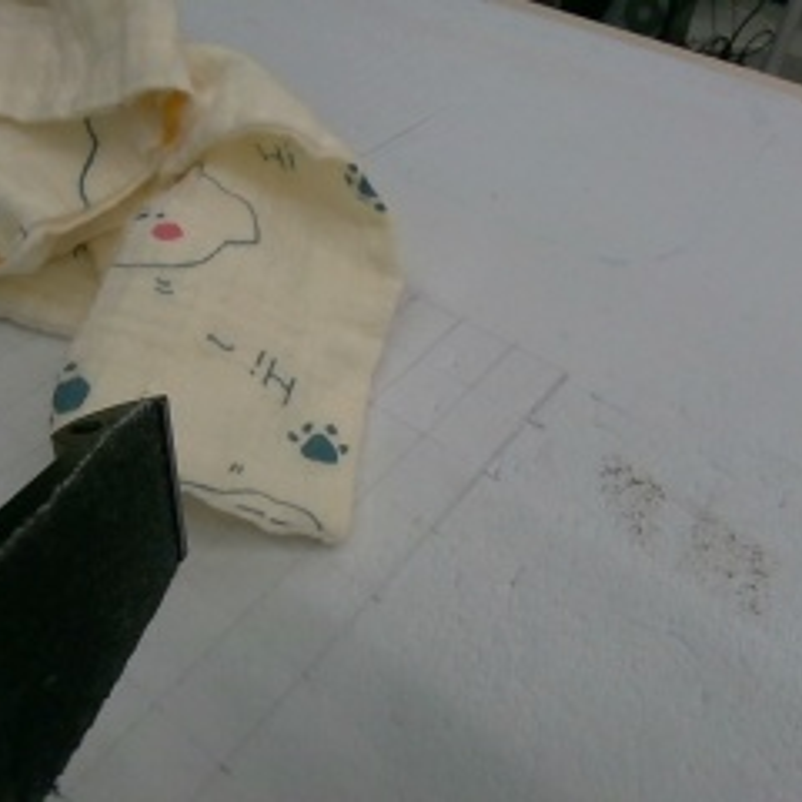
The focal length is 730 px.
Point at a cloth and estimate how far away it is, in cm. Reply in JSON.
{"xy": [118, 202], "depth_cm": 21.0}
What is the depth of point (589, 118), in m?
0.344
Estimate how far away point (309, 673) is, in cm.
15.8
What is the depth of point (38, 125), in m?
0.208
